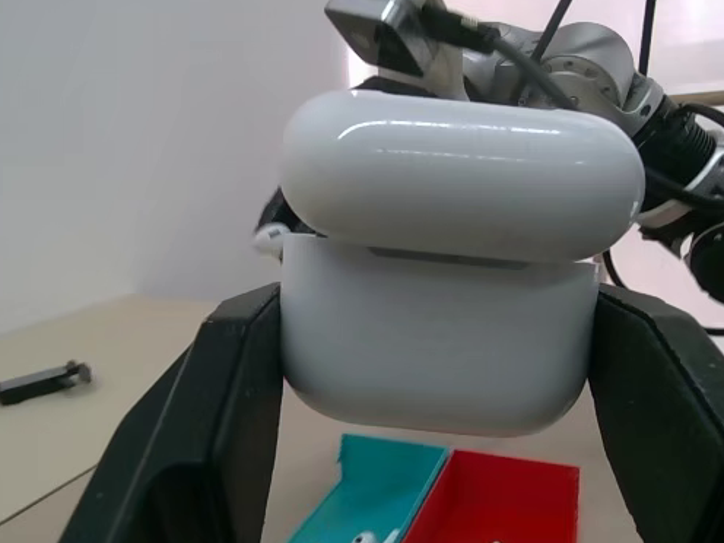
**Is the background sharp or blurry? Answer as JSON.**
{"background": "slightly blurry"}

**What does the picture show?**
A gripper holds a glossy white earbud case with its lid slightly open above a table with teal and red trays, with a robot arm behind it.

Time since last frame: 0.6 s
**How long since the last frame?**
It has been 0.6 s since the last frame.

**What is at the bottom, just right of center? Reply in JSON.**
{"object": "red tray"}

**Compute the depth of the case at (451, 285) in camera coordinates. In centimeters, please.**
~8.9 centimetres.

